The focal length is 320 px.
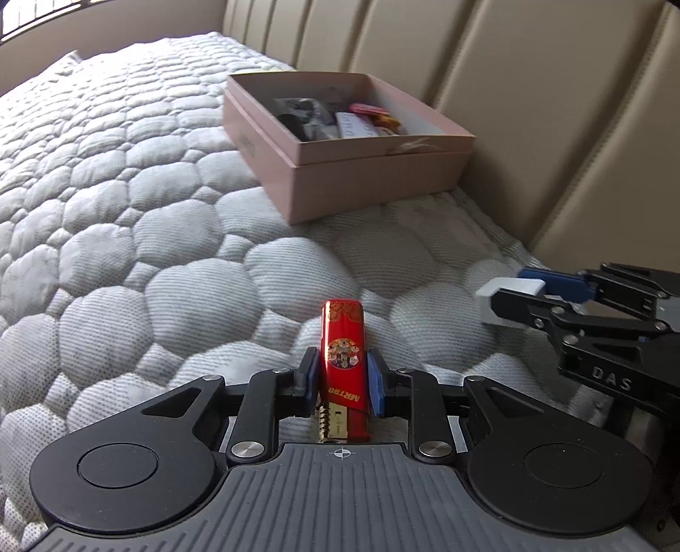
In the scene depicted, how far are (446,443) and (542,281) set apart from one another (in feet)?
0.508

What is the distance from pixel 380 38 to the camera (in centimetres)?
35.3

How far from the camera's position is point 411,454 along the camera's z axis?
6.3 centimetres

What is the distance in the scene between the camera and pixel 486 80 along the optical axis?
25.9 centimetres

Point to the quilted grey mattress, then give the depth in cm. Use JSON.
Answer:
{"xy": [106, 204], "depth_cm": 21.9}

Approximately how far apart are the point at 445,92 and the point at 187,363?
0.370 meters

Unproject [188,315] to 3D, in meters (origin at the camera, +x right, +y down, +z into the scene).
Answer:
(-0.090, 0.020, 0.172)

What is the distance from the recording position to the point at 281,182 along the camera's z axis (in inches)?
8.87

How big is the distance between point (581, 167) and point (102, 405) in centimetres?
39.2

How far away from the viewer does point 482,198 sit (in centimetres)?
31.4

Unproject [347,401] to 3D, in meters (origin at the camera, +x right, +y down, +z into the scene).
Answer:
(0.003, 0.049, 0.122)

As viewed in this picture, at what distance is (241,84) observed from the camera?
0.974 ft

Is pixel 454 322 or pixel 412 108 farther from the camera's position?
pixel 412 108

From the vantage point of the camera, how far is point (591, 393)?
0.195 meters

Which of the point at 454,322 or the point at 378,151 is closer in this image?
the point at 454,322

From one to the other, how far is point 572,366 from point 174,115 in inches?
19.09

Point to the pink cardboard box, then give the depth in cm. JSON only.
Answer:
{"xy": [374, 183], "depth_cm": 25.6}

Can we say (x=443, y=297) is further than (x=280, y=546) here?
Yes

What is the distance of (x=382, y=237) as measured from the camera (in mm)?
256
